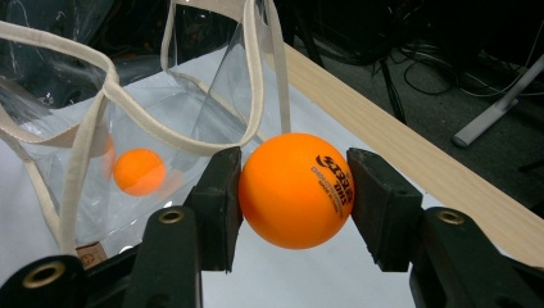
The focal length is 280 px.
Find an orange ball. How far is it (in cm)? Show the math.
Location: (139, 168)
Edges: (139, 149), (139, 195)
Apparent size = 195 − 149 = 46 px
Physical size ≈ 3.8 cm
Depth = focal length × physical size ÷ apparent size = 280 × 3.8 ÷ 46 = 23.1 cm
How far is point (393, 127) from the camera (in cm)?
42.7
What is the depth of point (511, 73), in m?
1.462
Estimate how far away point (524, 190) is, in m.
1.100
